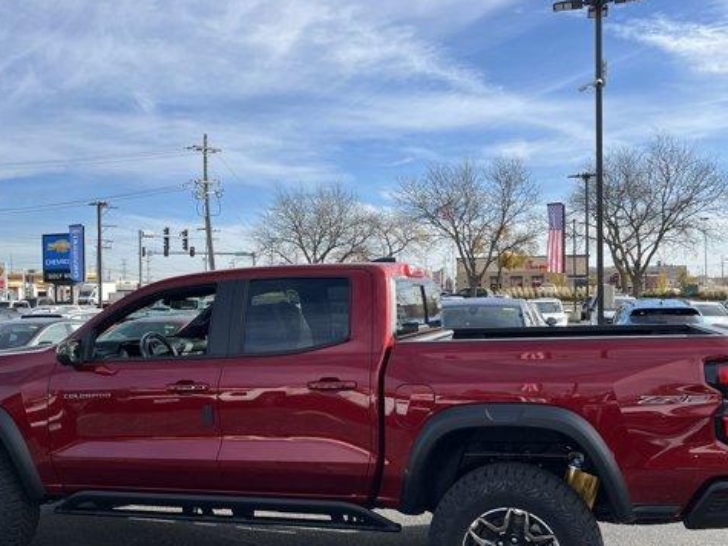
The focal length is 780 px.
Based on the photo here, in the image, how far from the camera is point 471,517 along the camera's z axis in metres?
3.78

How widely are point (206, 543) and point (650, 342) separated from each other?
328cm

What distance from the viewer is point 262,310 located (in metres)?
4.40

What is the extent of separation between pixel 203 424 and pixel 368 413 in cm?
95

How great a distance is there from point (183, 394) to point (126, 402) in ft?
1.19

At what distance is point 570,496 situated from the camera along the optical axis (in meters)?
3.73

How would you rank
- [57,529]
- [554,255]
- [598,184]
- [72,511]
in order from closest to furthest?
[72,511] → [57,529] → [598,184] → [554,255]

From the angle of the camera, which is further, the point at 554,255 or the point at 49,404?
the point at 554,255

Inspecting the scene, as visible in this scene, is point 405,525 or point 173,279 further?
point 405,525

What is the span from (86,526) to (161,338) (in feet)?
6.55

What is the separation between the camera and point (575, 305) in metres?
51.5

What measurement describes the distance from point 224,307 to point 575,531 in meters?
2.22

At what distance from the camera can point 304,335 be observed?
4269mm

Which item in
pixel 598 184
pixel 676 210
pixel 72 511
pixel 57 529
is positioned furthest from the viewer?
pixel 676 210

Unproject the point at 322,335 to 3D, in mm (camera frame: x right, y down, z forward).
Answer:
(-227, 340, 4234)

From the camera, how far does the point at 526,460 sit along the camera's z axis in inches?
162

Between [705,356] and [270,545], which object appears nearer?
[705,356]

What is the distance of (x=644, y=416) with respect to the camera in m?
3.69

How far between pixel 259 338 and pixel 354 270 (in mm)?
654

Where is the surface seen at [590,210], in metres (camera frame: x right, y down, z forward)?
(13.10, -3.56, 45.73)

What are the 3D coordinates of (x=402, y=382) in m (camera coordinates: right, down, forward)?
(0.19, 0.56, 3.95)

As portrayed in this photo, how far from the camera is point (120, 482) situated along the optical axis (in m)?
4.40

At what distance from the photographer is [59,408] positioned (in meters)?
4.48
